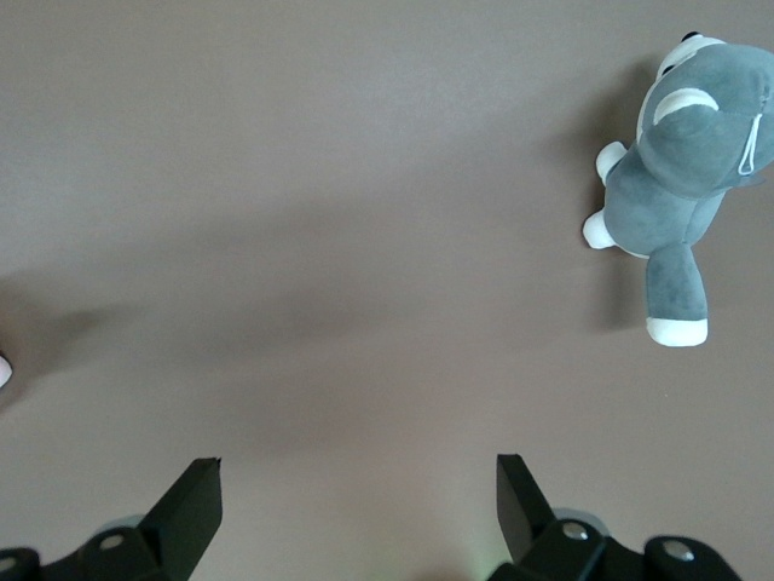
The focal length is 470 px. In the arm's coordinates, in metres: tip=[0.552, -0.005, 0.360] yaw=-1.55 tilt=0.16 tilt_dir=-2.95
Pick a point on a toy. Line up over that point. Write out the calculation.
Toy: pixel (705, 126)
Spot straight below the gripper: (367, 255)
Offset right in the picture ≈ 0.258 m
Offset up in the picture ≈ 0.125 m
Picture right, in the arm's axes = (cos(yaw), sin(yaw)) = (cos(-1.55), sin(-1.55)) = (0.021, -1.000)
Picture up, in the arm's axes = (-sin(yaw), cos(yaw)) = (1.000, 0.021)
Move = offset right × picture right + offset up × picture up = 0.258 × (0.021, -1.000) + 0.125 × (1.000, 0.021) = (0.130, -0.255) m
New position = tip + move = (0.552, -0.005) + (0.130, -0.255) = (0.682, -0.260) m
Length of the move = √(0.130² + (-0.255)²) = 0.286 m
Lined up to begin with (within 0.02 m)? 0.286 ≥ 0.02, so no
